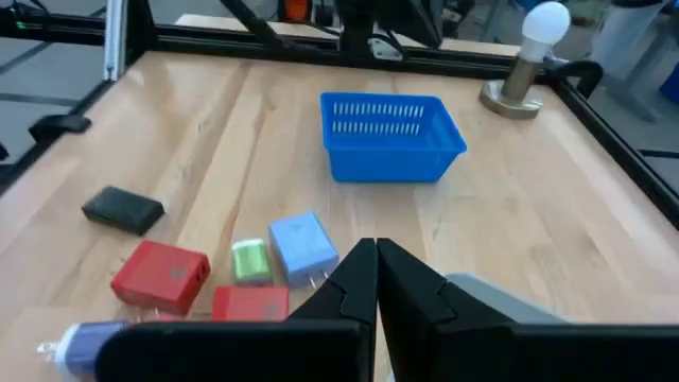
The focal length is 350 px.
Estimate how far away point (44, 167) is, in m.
0.37
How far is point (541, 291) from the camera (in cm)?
31.3
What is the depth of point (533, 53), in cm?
49.3
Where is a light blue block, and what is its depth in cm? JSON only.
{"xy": [302, 245], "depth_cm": 28.9}
